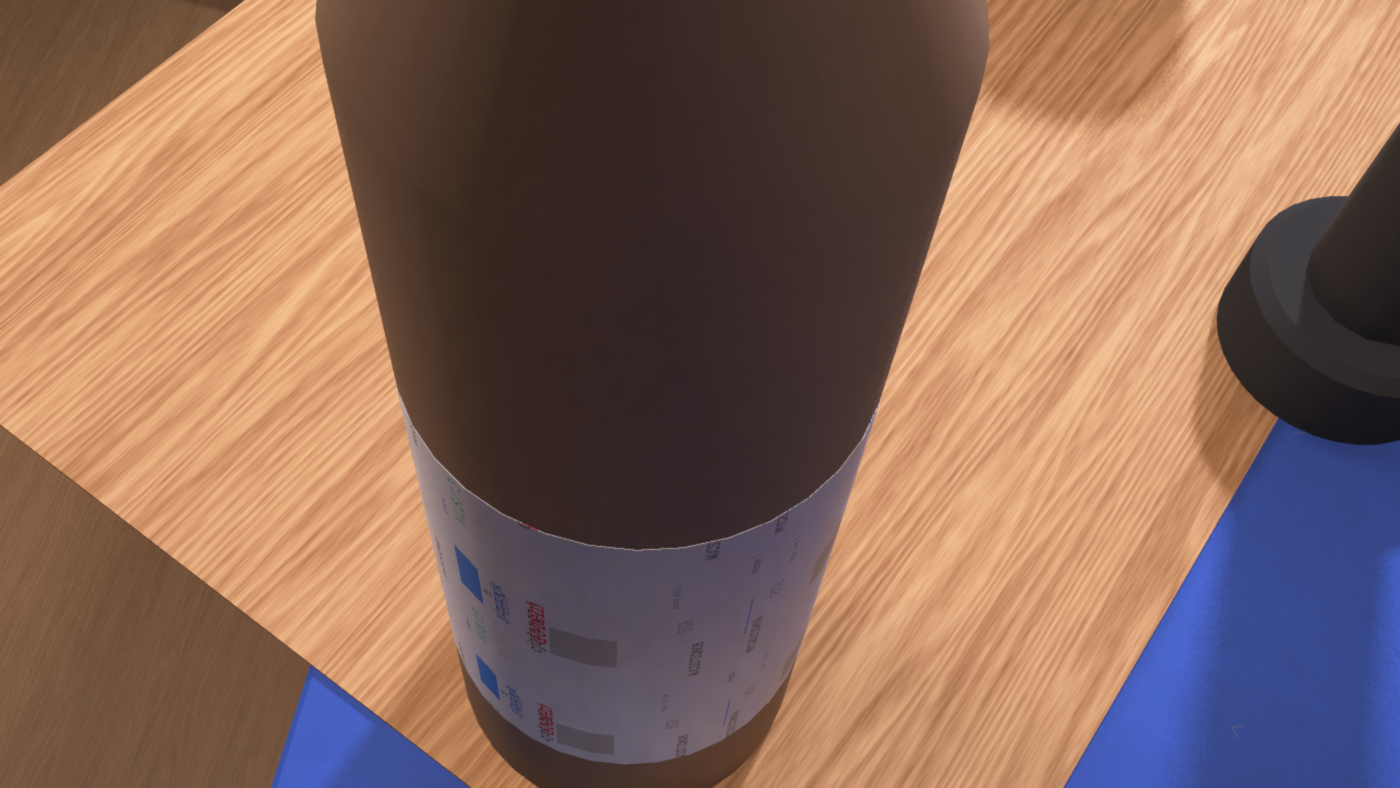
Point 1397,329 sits 405 mm from the camera.
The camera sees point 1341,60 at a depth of 520 mm.
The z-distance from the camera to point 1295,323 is 413 mm.
